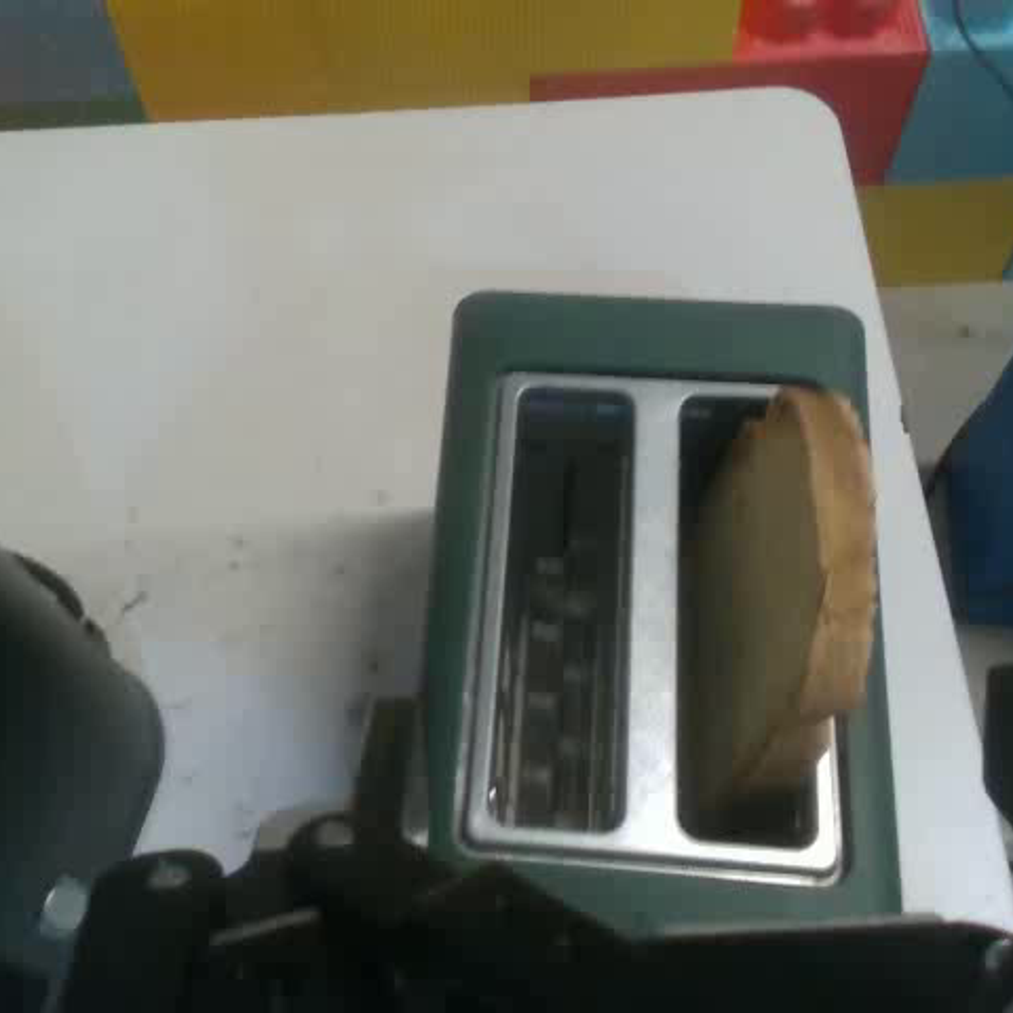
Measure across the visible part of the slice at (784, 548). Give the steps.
Actual size: about 10.6 cm
Opposite edges: (780, 793), (787, 388)
Size in the image = sqrt((787 - 780)^2 + (793 - 388)^2) = 405 px
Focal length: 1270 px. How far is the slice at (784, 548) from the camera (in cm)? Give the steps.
Distance from the camera = focal length * actual size / size in the image = 1270 * 10.6 / 405 = 33.2 cm
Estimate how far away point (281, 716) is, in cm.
50.0
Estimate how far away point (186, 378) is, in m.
0.570
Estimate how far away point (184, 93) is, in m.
0.957
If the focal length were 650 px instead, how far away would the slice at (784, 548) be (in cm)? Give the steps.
Distance from the camera = focal length * actual size / size in the image = 650 * 10.6 / 405 = 17.0 cm
